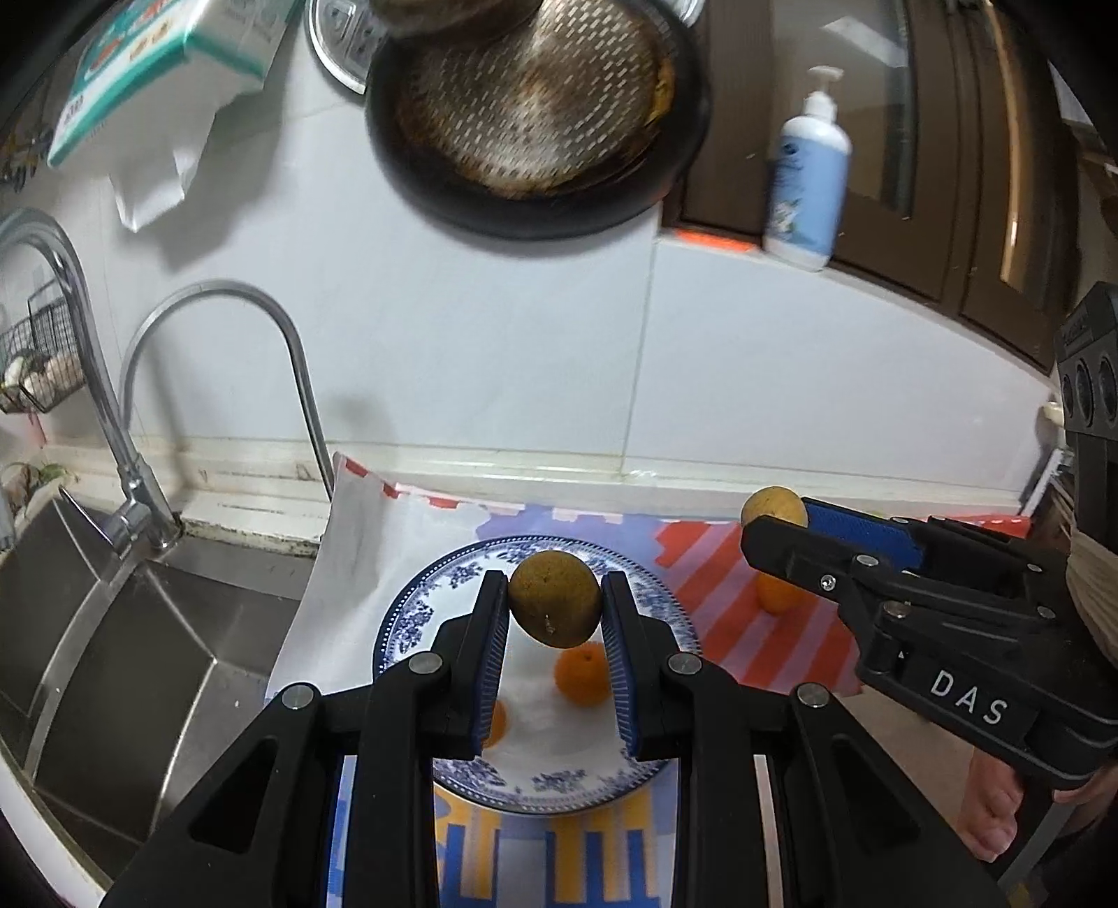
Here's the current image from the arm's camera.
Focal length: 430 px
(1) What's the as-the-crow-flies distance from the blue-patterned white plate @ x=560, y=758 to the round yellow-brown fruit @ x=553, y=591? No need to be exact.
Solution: 0.17 m
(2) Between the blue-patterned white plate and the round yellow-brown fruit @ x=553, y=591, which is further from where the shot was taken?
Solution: the blue-patterned white plate
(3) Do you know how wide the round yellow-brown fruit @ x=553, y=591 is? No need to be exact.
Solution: 0.03 m
